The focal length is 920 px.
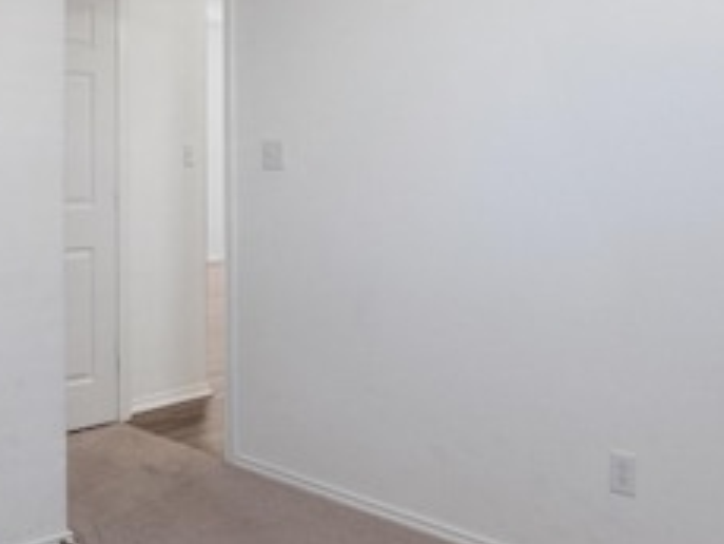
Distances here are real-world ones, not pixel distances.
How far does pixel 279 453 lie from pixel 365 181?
118 cm

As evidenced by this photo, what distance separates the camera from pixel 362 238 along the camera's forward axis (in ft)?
11.3

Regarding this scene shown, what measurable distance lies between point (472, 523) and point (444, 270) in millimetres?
823

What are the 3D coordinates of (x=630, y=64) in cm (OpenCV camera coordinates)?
(76, -61, 278)

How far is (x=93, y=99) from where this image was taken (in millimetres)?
4147

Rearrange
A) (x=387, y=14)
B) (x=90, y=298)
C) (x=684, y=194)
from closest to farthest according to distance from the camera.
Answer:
(x=684, y=194), (x=387, y=14), (x=90, y=298)

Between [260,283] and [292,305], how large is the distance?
183 mm

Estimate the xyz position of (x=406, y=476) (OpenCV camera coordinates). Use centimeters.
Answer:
(13, 69, 343)

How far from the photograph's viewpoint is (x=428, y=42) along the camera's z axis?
10.4 ft

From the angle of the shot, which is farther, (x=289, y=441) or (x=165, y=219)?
(x=165, y=219)

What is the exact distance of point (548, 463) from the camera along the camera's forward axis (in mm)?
3084

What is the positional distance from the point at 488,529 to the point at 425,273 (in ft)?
2.74

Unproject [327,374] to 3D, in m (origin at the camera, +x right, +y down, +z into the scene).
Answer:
(-0.15, 0.37, 3.62)

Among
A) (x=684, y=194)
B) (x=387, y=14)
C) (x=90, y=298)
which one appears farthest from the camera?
(x=90, y=298)

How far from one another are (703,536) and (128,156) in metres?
2.82

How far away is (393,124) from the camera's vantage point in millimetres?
3305

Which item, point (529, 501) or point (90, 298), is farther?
point (90, 298)

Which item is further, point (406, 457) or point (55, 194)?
point (406, 457)

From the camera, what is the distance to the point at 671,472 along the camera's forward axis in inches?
112

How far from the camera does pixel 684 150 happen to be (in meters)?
2.73

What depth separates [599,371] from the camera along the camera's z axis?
2.95 m

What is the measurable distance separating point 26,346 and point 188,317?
1.93 meters

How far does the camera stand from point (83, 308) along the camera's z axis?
4215 millimetres
